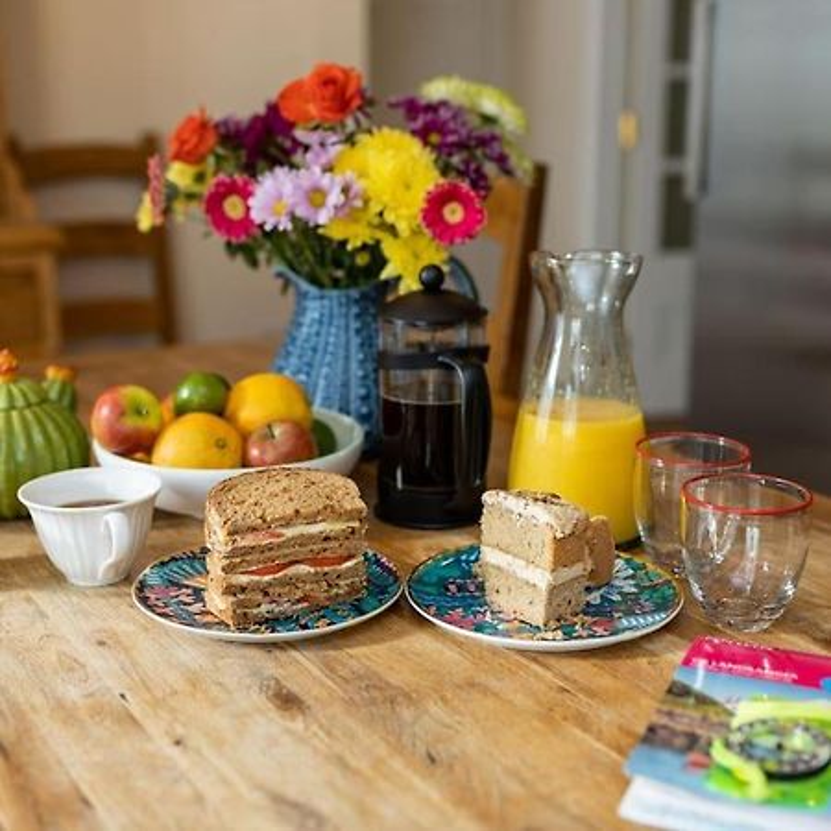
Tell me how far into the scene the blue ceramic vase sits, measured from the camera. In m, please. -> That's 1.93m.
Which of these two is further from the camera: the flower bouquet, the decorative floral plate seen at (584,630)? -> The flower bouquet is the farther one.
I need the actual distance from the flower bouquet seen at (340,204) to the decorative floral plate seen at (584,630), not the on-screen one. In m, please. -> Around 0.49m, point to point.
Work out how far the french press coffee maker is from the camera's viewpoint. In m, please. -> Roughly 1.73m.
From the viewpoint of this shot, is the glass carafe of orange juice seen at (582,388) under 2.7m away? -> Yes.
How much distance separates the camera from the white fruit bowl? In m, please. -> Approximately 1.73m.
